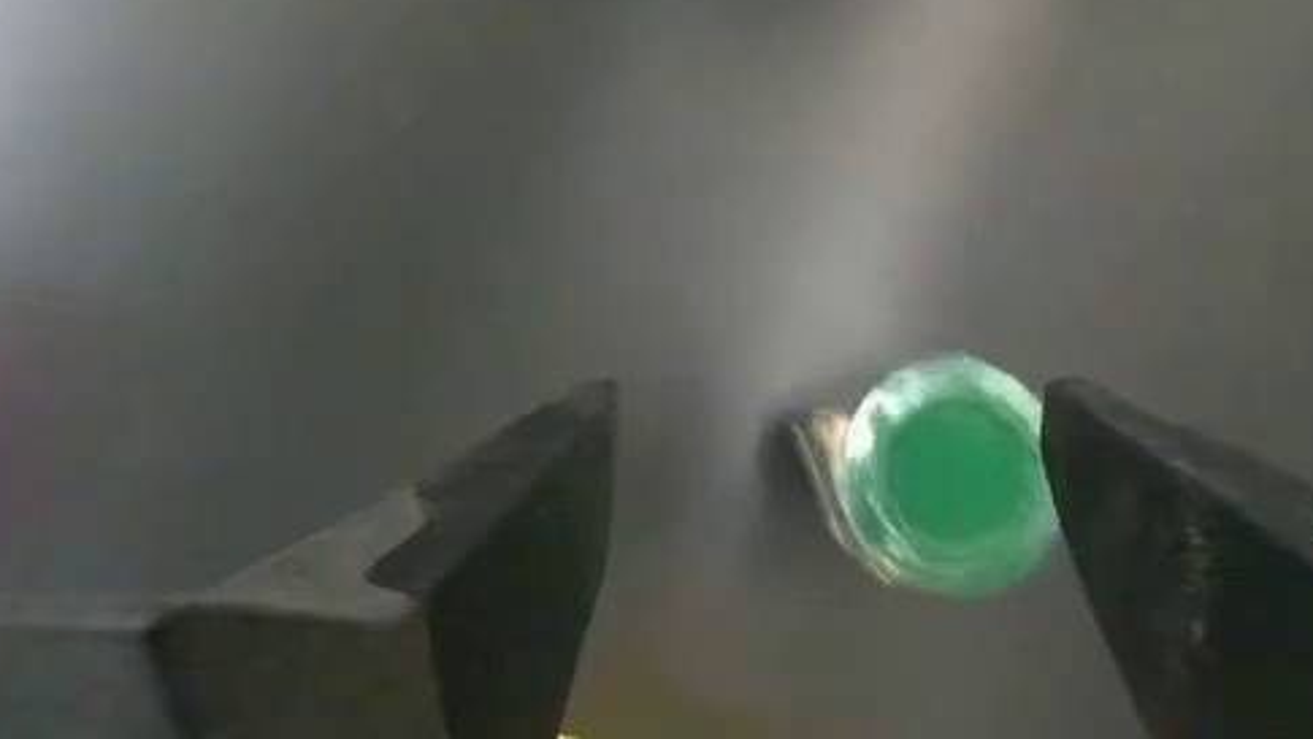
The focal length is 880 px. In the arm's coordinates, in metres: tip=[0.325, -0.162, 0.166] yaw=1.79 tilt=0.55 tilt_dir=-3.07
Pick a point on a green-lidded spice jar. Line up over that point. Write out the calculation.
Green-lidded spice jar: pixel (924, 458)
Spot straight below the gripper: (743, 427)
Offset right in the image ≈ 0.028 m
Offset up in the image ≈ -0.007 m
Image right, in the arm's axes = (cos(yaw), sin(yaw)) = (cos(1.79), sin(1.79)) = (-0.217, 0.976)
Image up, in the arm's axes = (-sin(yaw), cos(yaw)) = (-0.976, -0.217)
Move = offset right × image right + offset up × image up = 0.028 × (-0.217, 0.976) + (-0.007) × (-0.976, -0.217) = (0.001, 0.029) m
New position = tip + move = (0.325, -0.162) + (0.001, 0.029) = (0.326, -0.133) m
Distance to move = √(0.001² + 0.029²) = 0.029 m
Lined up to begin with (within 0.02 m)? 0.029 ≥ 0.02, so no
